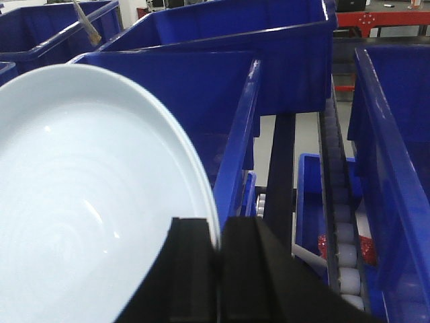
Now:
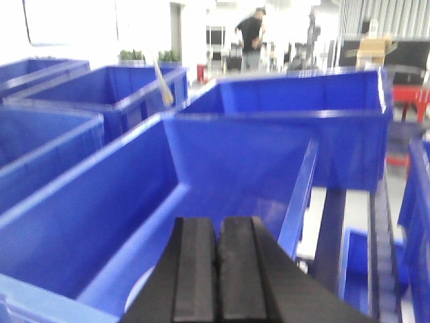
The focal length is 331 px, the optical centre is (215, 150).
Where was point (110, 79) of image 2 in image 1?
[27, 22]
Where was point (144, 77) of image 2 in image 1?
[67, 16]
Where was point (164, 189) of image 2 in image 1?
hidden
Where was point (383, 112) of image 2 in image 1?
[326, 20]
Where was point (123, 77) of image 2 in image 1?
[41, 18]
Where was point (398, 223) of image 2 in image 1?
[348, 139]
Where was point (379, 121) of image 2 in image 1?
[323, 34]
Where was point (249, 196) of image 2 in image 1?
[197, 133]
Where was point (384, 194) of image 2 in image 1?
[333, 112]
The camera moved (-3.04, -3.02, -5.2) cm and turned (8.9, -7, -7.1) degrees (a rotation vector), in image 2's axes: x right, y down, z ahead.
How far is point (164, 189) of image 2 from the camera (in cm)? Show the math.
Match in image 1: hidden, so can't triangulate
Estimated depth ~ 76.0 cm
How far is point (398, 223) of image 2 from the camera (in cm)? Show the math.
Match in image 1: (348, 139)
Lens distortion: small
Without the rotation = (348, 139) rotated by (-8.9, 7, 7.1) degrees = (397, 212)
Shift in y = 212 - 223 = -11 px
Pixels from centre = 212 - 150 = 62 px
Depth = (focal length * move down - pixels from centre * move ahead) / shift = (331 * (-3.02) - 62 * (-5.2)) / (-11) = (-999.62 - (-322.4)) / (-11) = -677.22 / (-11) = 61.6 cm
